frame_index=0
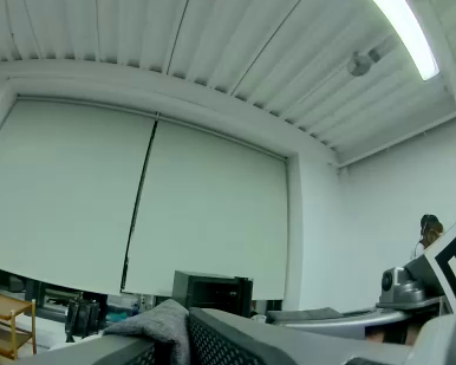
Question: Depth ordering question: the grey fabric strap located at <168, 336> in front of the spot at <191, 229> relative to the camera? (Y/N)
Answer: Y

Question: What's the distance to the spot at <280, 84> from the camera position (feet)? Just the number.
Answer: 6.3

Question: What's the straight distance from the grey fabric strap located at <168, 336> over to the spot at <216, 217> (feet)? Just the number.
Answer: 5.4

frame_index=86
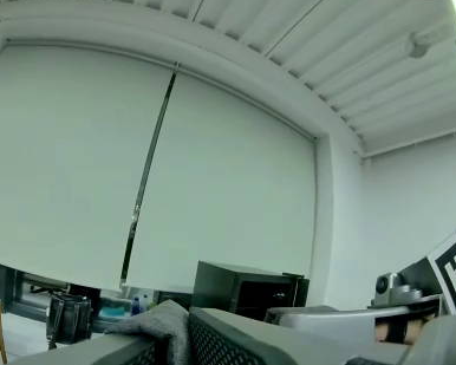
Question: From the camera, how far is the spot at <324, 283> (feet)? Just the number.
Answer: 4.9

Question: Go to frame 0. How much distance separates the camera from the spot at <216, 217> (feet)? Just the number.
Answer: 5.6

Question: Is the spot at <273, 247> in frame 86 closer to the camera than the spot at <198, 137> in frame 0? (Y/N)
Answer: Y

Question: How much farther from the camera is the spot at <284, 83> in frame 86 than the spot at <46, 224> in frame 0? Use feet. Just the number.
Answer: 2.7

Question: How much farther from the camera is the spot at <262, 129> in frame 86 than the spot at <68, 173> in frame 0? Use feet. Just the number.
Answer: 1.9

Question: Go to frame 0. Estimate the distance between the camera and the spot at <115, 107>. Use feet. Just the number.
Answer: 5.3

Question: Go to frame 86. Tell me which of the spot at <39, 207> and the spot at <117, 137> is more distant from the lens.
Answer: spot at <117, 137>

